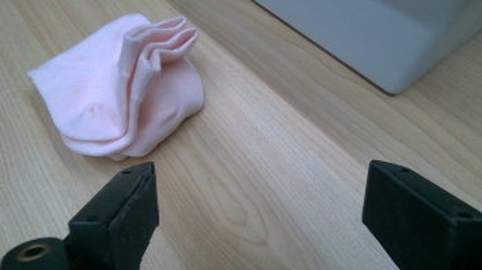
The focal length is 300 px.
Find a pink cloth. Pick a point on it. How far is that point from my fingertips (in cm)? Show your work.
Where the fingertips would meet: pixel (259, 174), depth ≈ 11.2 cm
Pink cloth: pixel (120, 85), depth ≈ 14.3 cm
Forward = object depth - fingertip depth = 14.3 - 11.2 = 3.1 cm
Right of the fingertips ≈ -6.4 cm
Down from the fingertips ≈ -4.1 cm
Straight-line distance = √(forward² + right² + down²) = √(3.1² + (-6.4)² + (-4.1)²) = 8.2 cm
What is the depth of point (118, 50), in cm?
18.7
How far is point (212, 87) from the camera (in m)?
0.19
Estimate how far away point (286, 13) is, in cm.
20.9
